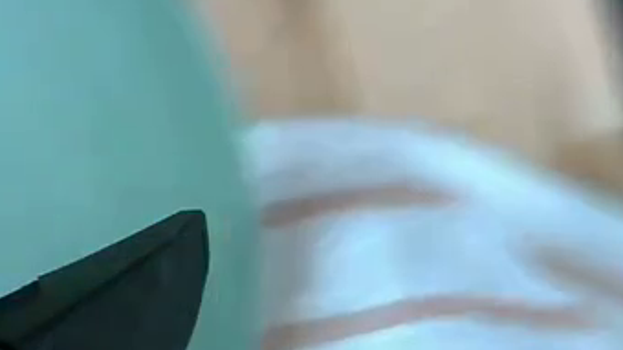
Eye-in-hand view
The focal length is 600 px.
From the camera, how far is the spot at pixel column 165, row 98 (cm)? Approximately 17.0 cm.
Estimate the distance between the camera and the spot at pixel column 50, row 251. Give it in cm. Approximately 15.8 cm.
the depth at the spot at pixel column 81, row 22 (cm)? Approximately 16.9 cm.
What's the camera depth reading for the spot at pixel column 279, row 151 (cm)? Approximately 17.2 cm.
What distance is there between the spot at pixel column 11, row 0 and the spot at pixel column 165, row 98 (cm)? Approximately 4.9 cm.
